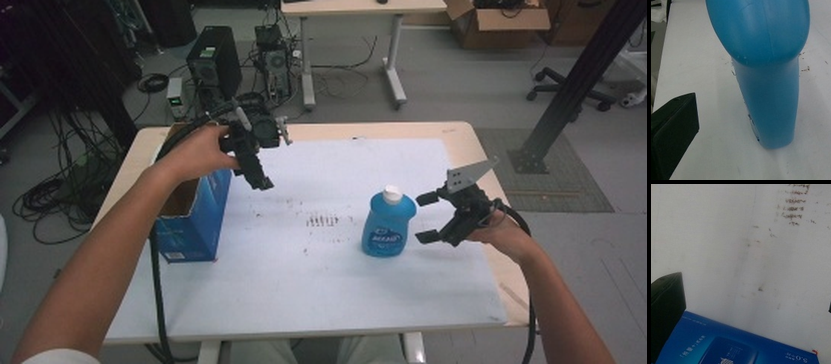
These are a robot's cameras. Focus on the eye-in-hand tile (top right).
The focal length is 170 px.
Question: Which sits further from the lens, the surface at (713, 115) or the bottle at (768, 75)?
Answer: That would be the surface at (713, 115).

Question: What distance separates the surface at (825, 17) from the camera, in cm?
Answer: Depth: 31.0 cm.

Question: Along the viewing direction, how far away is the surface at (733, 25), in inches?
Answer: Approximately 2.9 in.

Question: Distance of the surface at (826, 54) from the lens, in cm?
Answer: It's about 25.4 cm away.

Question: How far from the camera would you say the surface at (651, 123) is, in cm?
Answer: The surface at (651, 123) sits about 6.8 cm away.

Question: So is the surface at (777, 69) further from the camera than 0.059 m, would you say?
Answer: yes

